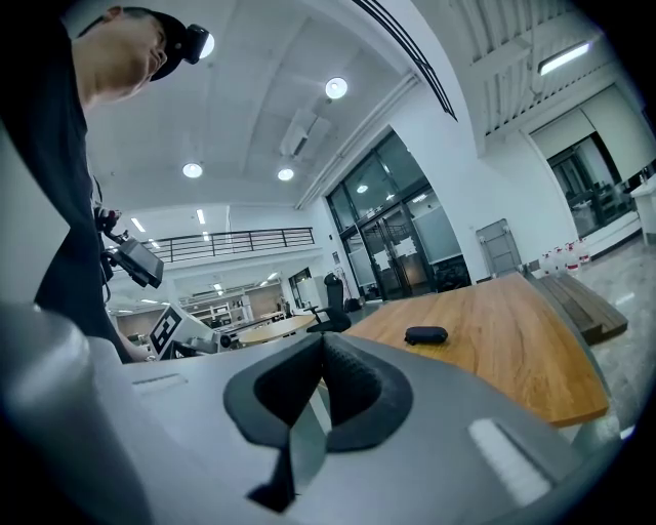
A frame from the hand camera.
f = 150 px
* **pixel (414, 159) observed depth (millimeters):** 2984
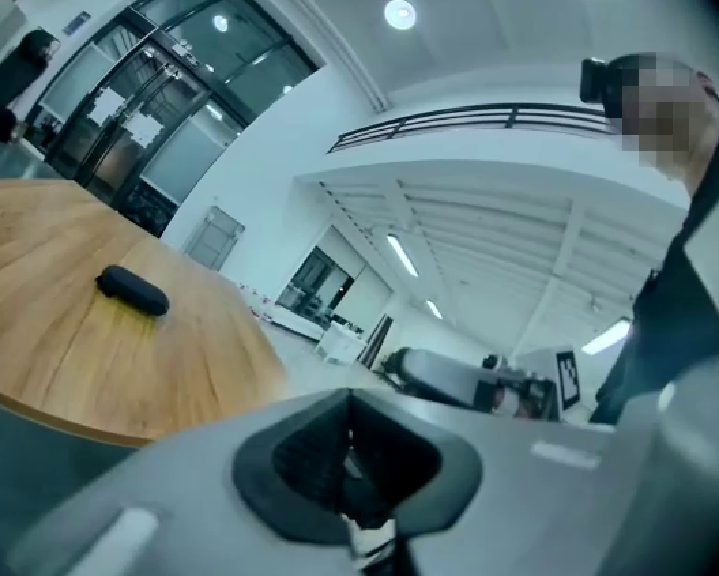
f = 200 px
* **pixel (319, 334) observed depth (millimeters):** 4335
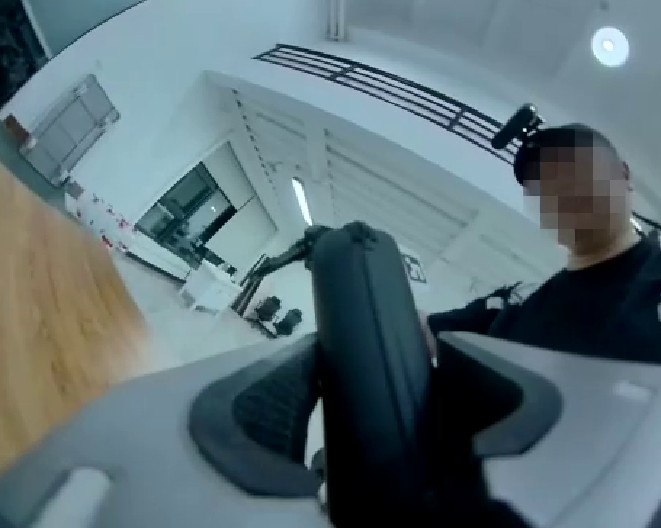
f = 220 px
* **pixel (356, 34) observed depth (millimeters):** 2334
